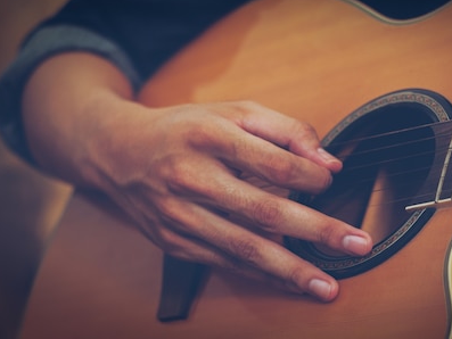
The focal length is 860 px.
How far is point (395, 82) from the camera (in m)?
0.52
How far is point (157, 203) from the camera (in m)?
0.56
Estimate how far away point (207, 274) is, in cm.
54.8
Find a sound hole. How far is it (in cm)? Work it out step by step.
Position in the image: (375, 182)
Edges: (336, 275), (409, 102)
Size in the image = sqrt((409 - 336)^2 + (275 - 102)^2) = 188 px
Physical size: about 11.0 cm
Distance from the camera = focal length * physical size / size in the image = 860 * 11.0 / 188 = 50.3 cm
